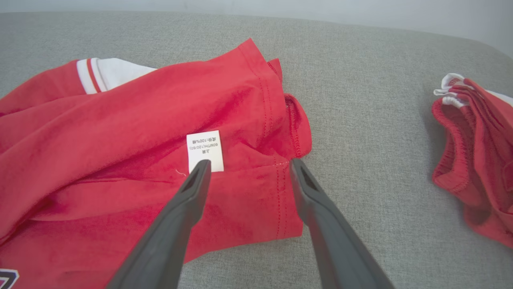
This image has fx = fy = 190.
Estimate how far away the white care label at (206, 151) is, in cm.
15.0
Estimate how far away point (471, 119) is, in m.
0.154
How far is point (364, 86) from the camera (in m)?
0.215
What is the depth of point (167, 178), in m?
0.150
